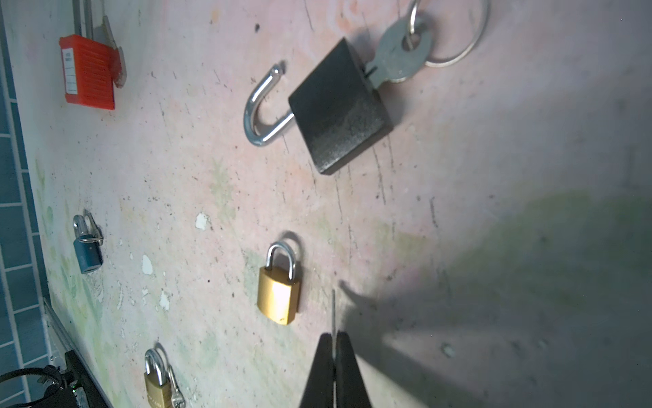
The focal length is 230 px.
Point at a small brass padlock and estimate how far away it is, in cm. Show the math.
Position in the image: (279, 286)
Endpoints: (258, 281), (300, 284)
Size in pixels = sqrt((300 - 258)^2 + (284 - 281)^2) = 42 px
Actual size: about 2.0 cm
Depth = focal length * actual size / size in pixels = 230 * 2.0 / 42 = 11.0 cm
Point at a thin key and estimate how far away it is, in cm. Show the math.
Position in the image: (397, 63)
Endpoints: (382, 35), (414, 74)
Size in pixels = sqrt((414 - 382)^2 + (74 - 35)^2) = 50 px
Actual size: about 1.6 cm
Depth = focal length * actual size / size in pixels = 230 * 1.6 / 50 = 7.4 cm
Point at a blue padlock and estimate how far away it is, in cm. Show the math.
Position in the image: (87, 242)
Endpoints: (87, 225), (88, 272)
Size in pixels = sqrt((88 - 87)^2 + (272 - 225)^2) = 47 px
Actual size: about 5.0 cm
Depth = focal length * actual size / size in pixels = 230 * 5.0 / 47 = 24.5 cm
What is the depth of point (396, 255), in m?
0.083
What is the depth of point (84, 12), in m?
0.198
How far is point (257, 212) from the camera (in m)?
0.119
